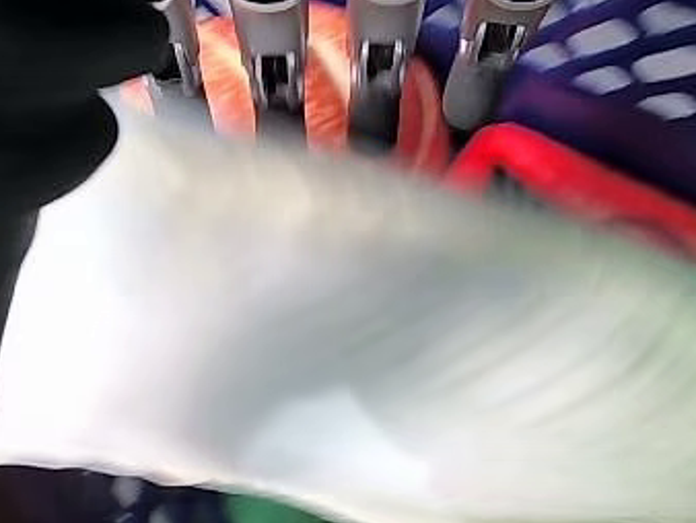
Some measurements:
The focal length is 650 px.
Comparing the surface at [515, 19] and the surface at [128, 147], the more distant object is the surface at [515, 19].
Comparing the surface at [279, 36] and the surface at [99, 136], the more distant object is the surface at [279, 36].
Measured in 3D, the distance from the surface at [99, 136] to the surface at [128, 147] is 2.8 in.
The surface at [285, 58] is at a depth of 5.7 in.
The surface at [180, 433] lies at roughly 5.2 in from the camera.
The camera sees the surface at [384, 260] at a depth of 5.1 in.
